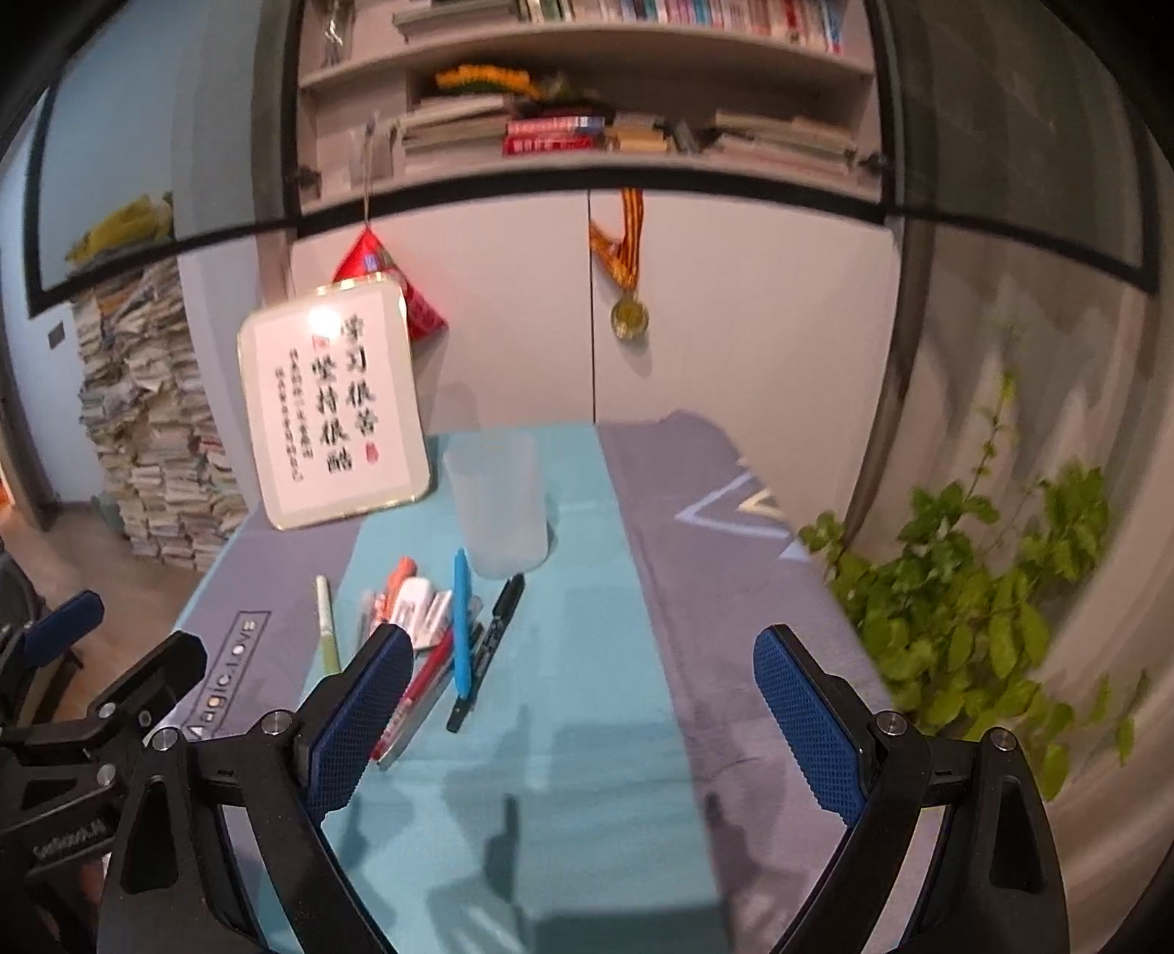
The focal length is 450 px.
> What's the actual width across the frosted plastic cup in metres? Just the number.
0.066
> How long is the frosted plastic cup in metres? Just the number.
0.113
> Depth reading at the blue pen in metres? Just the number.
0.320
